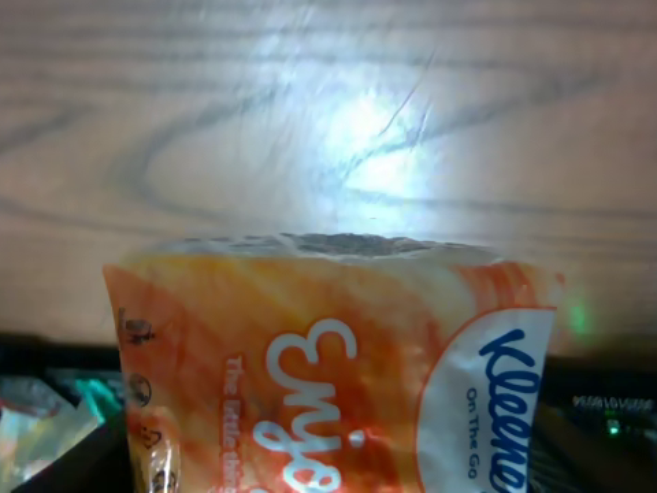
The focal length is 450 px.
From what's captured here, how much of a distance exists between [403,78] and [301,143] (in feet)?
0.155

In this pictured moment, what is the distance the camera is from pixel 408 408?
70mm

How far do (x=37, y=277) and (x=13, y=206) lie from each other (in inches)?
2.59

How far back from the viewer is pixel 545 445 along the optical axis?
0.073 metres

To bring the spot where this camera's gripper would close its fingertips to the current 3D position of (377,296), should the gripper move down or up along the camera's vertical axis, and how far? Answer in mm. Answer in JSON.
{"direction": "up", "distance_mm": 27}

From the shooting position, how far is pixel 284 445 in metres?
0.069

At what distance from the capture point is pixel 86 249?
248 mm

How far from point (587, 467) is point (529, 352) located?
2.0 centimetres

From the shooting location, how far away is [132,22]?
150 mm

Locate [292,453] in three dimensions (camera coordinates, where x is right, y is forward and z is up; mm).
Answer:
(-6, 69, -32)

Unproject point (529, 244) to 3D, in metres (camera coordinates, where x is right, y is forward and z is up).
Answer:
(0.094, 0.210, 0.001)

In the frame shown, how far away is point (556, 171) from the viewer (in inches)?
7.05

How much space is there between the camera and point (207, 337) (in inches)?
2.67

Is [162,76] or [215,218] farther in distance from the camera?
[215,218]

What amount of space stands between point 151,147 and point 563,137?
166mm

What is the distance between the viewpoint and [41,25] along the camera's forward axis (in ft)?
0.501

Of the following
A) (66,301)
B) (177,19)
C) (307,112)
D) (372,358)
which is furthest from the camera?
(66,301)

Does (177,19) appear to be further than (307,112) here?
No

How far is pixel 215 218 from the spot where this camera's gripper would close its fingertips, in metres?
0.142

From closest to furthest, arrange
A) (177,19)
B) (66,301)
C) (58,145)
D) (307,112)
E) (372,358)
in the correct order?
(372,358) → (177,19) → (307,112) → (58,145) → (66,301)

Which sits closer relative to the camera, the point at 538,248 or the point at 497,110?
the point at 497,110

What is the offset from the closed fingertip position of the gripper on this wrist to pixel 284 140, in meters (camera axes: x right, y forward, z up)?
(-0.014, 0.085, 0.078)

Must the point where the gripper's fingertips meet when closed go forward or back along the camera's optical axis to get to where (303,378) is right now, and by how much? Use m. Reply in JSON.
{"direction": "back", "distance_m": 0.026}

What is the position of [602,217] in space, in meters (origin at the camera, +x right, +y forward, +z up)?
(0.118, 0.194, 0.013)

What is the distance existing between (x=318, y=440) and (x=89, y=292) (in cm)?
26.2

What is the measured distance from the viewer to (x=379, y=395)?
0.228 feet

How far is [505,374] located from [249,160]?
0.477ft
